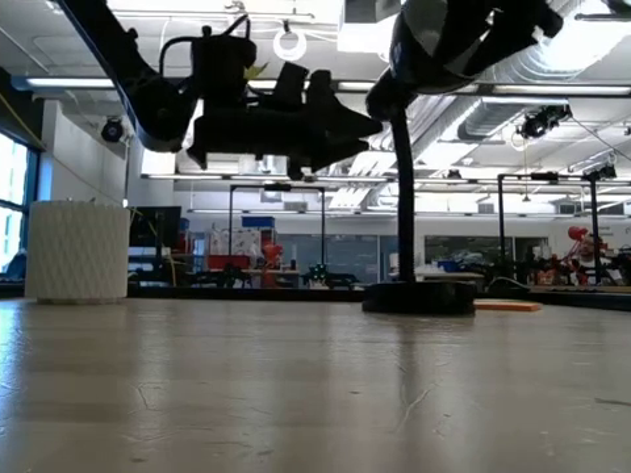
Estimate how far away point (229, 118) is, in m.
0.48
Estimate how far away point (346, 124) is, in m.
0.48
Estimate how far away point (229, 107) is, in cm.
48.6
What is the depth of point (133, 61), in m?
0.46
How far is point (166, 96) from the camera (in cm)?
45.0
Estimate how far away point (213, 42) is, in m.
0.49
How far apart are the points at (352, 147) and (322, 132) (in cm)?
11.3
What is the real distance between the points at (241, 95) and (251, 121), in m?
0.06
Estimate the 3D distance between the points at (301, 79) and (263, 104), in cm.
5.7
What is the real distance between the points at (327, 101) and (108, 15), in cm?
25.4
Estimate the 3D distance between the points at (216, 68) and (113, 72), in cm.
10.9
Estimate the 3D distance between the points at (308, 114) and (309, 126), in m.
0.02
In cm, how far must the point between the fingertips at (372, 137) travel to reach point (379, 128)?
2.7
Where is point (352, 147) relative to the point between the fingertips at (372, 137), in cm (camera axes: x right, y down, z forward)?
-2.1, 0.9, 1.9
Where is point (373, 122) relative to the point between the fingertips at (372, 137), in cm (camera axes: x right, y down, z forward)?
-0.4, -1.0, -2.9
